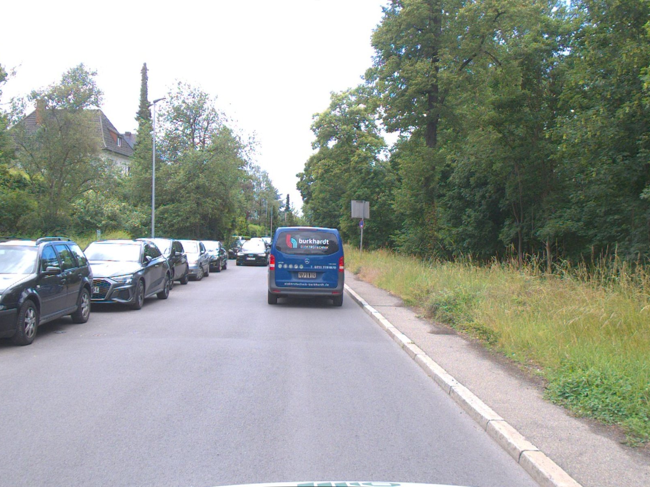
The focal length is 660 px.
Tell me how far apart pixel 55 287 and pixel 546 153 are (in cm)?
2395

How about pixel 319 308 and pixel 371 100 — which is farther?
pixel 371 100

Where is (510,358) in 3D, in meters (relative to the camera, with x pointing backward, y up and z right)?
(-8.62, -1.44, 2.42)

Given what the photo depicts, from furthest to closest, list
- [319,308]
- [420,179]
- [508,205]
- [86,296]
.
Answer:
[508,205]
[420,179]
[319,308]
[86,296]

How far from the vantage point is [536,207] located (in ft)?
111

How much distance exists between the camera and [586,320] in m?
8.53

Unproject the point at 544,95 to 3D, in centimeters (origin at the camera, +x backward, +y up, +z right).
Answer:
(-3050, 653, 1018)

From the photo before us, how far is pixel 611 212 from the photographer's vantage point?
30.1 m

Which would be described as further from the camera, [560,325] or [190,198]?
[190,198]

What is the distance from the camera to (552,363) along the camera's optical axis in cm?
781

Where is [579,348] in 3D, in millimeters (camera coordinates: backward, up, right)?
(-7276, -1102, 2799)

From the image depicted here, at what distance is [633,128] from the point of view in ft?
62.0

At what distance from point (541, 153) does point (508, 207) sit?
8.58m

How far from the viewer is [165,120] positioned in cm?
5088

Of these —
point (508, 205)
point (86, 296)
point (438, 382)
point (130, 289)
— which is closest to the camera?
point (438, 382)

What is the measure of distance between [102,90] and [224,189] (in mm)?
20907

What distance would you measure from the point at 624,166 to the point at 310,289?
467 inches

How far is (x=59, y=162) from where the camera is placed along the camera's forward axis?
3127 cm

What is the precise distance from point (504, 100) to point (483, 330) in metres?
22.3

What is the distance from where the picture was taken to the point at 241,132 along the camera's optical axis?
2184 inches

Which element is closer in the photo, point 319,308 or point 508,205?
point 319,308

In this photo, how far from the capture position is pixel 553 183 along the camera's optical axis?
30.4m

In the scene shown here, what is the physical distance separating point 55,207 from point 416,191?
17.5m
